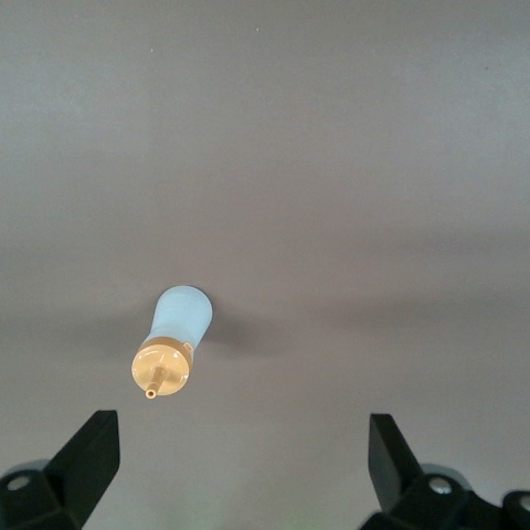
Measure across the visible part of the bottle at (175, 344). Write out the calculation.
Physical size ≈ 4.8 cm
Edges: (150, 334), (194, 352)
Size in pixels = √((194 − 150)² + (352 − 334)²) = 48 px
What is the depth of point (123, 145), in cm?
49.1
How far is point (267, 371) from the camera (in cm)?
57.2
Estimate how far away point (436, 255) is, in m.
0.536
